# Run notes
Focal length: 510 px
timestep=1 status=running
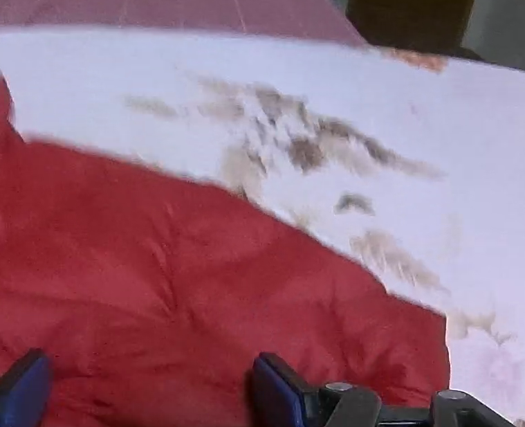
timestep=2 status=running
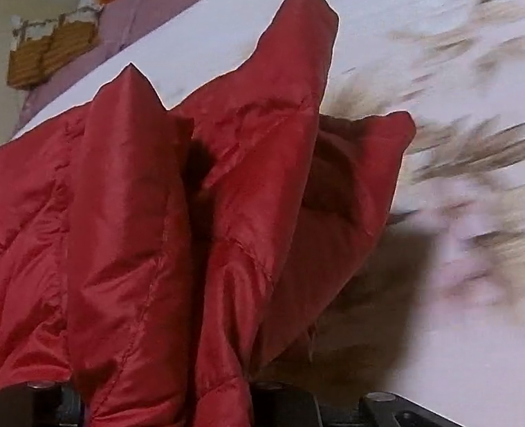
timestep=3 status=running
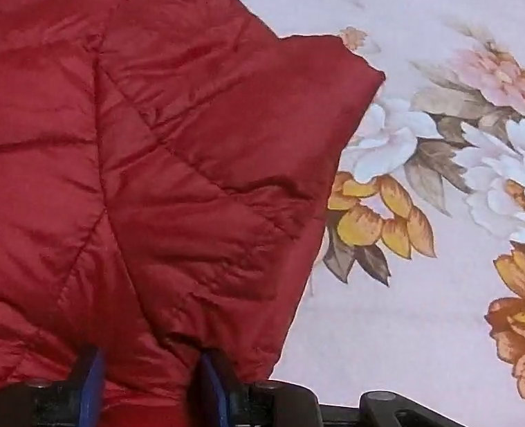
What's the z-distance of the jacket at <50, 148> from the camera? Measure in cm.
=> About 16.5 cm.
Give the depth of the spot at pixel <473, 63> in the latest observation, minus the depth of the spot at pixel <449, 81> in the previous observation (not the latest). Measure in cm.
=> 5.7 cm.
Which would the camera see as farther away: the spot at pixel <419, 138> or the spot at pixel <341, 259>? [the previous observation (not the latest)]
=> The spot at pixel <419, 138>.
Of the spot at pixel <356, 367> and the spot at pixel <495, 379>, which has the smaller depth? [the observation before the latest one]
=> The spot at pixel <495, 379>.
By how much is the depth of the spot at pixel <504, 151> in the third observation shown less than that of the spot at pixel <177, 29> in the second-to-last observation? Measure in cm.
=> 34.4 cm.
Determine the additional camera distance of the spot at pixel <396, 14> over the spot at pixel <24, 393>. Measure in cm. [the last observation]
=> About 35.6 cm.
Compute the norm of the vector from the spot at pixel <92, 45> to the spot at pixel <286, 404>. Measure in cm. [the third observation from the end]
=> About 37.3 cm.
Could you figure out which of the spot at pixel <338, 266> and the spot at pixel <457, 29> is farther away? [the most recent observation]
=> The spot at pixel <457, 29>.
